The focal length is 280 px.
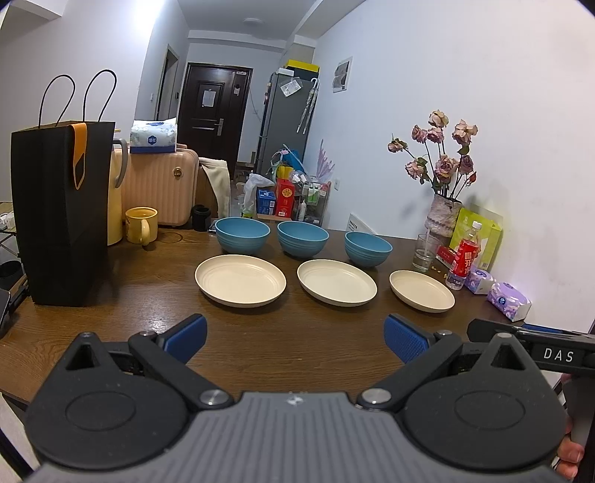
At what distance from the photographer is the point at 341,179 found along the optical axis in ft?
7.347

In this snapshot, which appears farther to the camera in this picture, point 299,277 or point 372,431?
point 299,277

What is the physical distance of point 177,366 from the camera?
7.1 cm

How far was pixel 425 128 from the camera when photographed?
1225 millimetres

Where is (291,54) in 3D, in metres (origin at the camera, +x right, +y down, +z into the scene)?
(-0.082, -2.838, 3.386)

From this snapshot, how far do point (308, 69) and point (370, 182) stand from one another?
7.274 feet

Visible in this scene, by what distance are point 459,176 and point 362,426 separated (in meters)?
1.051

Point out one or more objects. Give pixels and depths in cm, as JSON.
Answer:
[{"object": "yellow mug", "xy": [141, 225], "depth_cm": 63.7}, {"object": "black paper bag", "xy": [61, 212], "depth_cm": 32.5}]

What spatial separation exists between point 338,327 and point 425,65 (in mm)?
1467

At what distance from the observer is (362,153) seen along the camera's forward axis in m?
1.906

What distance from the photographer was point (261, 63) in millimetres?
4263

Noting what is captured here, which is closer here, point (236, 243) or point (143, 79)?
point (236, 243)

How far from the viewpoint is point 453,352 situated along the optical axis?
7.8 centimetres

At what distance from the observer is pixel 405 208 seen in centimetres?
140.2

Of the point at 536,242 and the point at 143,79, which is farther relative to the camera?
the point at 143,79

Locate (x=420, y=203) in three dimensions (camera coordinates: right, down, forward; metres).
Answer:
(0.612, -0.219, 1.278)

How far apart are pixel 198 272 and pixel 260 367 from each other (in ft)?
0.860

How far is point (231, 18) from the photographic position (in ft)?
10.066
